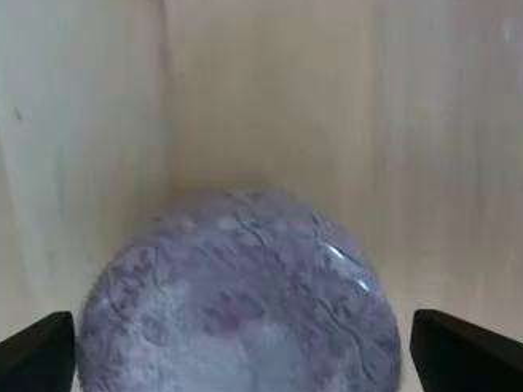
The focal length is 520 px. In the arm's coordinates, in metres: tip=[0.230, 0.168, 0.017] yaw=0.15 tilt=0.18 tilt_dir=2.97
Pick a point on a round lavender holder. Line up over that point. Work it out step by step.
Round lavender holder: pixel (243, 354)
Going straight down, the gripper lands at: (260, 342)
Offset right in the image ≈ -0.003 m
Offset up in the image ≈ 0.003 m
Image right, in the arm's axes = (cos(yaw), sin(yaw)) = (cos(0.15), sin(0.15)) = (0.989, 0.149)
Image up, in the arm's axes = (-sin(yaw), cos(yaw)) = (-0.149, 0.989)
Move = offset right × image right + offset up × image up = -0.003 × (0.989, 0.149) + 0.003 × (-0.149, 0.989) = (-0.003, 0.003) m
Goal = tip + move = (0.230, 0.168) + (-0.003, 0.003) = (0.227, 0.171) m
Distance to move = √((-0.003)² + 0.003²) = 0.004 m
Lined up before moving (within 0.02 m)? 0.004 < 0.02, so yes
